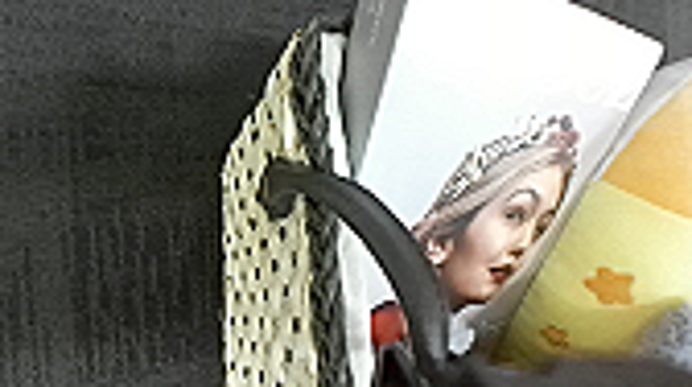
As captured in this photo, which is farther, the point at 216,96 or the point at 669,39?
the point at 669,39

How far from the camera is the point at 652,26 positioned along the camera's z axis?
0.84m

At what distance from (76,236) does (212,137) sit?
0.15 metres

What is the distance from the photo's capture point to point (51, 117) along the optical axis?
31.8cm

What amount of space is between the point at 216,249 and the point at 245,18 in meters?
0.25

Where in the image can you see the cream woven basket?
(257, 257)

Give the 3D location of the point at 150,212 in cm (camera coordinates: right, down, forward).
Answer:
(-18.6, 0.8, 35.8)

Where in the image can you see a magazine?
[483,154]

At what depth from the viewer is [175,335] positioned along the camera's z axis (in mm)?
372

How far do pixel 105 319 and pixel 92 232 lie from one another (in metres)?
0.08

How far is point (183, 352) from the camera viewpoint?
1.232ft

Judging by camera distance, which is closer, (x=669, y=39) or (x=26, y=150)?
(x=26, y=150)

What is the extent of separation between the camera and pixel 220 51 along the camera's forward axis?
385mm

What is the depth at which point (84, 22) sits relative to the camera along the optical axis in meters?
0.33

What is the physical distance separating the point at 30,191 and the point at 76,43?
136 millimetres

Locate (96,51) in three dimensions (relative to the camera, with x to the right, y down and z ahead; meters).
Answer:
(-0.222, -0.138, 0.332)

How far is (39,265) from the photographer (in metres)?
0.32

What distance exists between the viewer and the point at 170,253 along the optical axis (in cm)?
36.8
